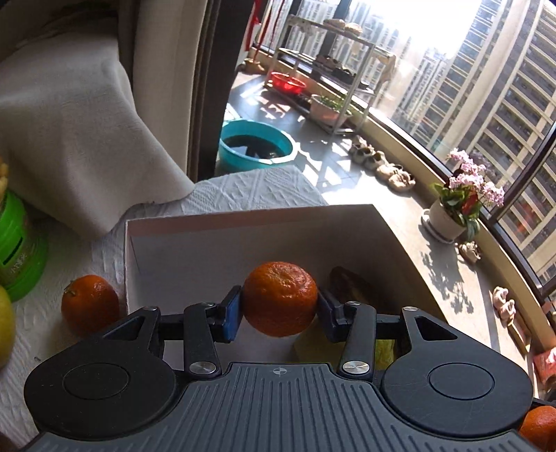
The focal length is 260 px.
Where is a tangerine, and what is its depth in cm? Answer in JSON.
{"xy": [280, 299], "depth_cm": 11.7}
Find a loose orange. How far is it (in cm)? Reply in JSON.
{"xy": [89, 304], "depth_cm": 12.8}
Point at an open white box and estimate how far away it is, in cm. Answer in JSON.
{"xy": [243, 223], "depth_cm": 17.3}
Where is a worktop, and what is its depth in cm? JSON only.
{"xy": [243, 188], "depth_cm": 28.2}
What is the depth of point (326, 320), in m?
0.110
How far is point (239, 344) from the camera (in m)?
0.173
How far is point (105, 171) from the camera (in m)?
0.161
